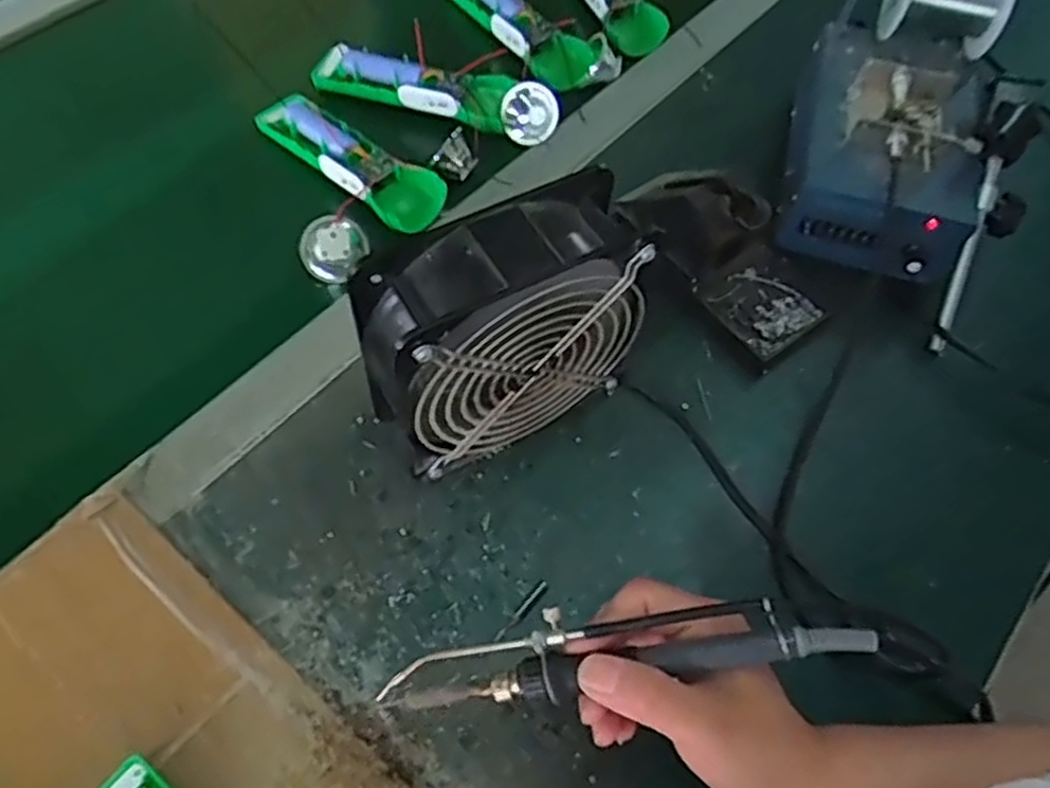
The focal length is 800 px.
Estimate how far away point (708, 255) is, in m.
0.499
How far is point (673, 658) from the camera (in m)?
0.323
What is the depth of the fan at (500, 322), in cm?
43.4
